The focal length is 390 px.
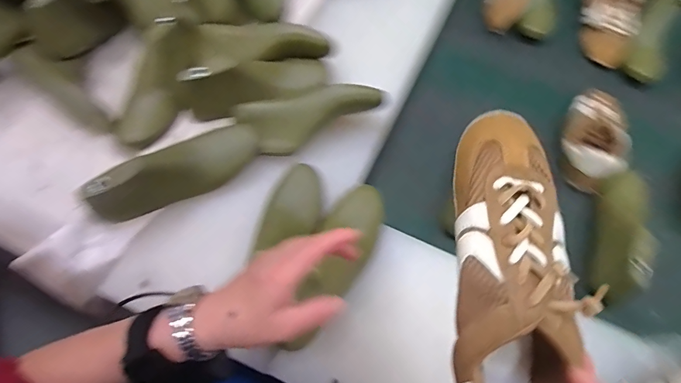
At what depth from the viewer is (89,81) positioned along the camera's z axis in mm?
630

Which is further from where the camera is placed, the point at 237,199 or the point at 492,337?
the point at 237,199

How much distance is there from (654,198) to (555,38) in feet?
1.240

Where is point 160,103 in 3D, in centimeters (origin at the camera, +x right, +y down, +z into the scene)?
(-27.3, -13.4, 59.3)

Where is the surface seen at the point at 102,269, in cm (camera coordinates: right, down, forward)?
(-31.6, 10.3, 51.7)

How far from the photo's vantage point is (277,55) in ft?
2.094

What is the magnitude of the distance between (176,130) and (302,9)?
0.335 m

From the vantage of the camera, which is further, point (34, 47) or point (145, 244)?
point (34, 47)

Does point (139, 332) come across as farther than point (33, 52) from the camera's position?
No

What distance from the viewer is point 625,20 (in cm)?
81.1

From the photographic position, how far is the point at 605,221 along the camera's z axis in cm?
59.4

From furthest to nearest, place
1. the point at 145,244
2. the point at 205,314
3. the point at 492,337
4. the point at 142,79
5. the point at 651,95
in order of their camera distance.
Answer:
the point at 651,95 > the point at 142,79 > the point at 145,244 > the point at 205,314 > the point at 492,337

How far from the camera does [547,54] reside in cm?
83.0

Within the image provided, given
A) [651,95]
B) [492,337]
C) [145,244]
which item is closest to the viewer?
[492,337]

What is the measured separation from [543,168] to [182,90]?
0.525 meters

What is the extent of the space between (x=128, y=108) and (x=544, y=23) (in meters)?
0.810

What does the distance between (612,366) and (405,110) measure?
0.476 metres

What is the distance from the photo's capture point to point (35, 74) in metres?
0.612

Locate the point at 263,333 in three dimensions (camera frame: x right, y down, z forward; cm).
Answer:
(-5.9, 10.9, 29.9)

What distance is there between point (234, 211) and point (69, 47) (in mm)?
373

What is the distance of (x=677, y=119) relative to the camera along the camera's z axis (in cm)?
76.4

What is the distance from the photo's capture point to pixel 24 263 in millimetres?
476

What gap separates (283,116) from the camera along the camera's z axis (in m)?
0.581
